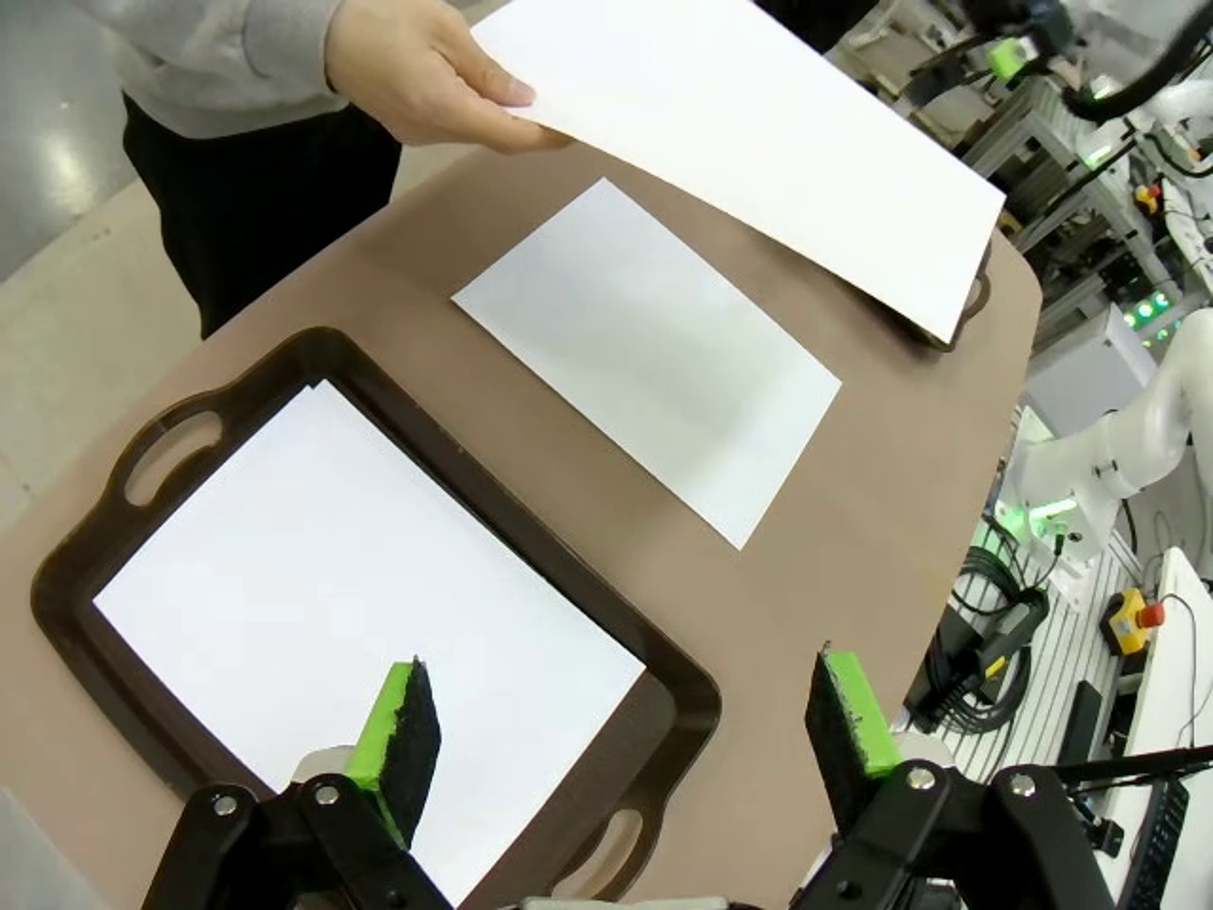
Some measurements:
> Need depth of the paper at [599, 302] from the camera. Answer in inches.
Approximately 21.7 in.
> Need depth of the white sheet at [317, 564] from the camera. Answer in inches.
Approximately 15.8 in.
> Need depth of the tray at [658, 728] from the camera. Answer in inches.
Approximately 17.3 in.
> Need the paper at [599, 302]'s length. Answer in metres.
Approximately 0.292 m.
